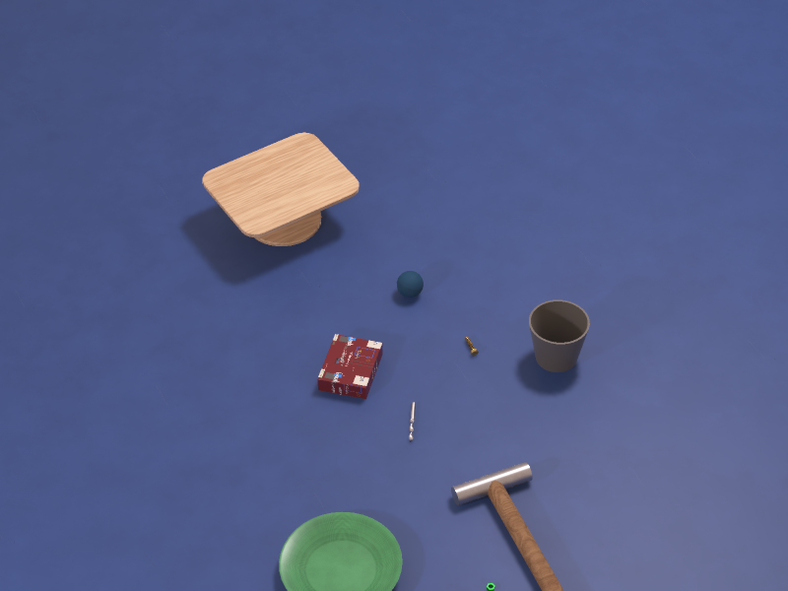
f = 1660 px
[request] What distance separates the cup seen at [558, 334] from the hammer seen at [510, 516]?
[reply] 1.1 ft
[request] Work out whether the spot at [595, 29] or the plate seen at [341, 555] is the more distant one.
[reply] the spot at [595, 29]
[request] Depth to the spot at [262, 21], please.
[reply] 10.0 ft
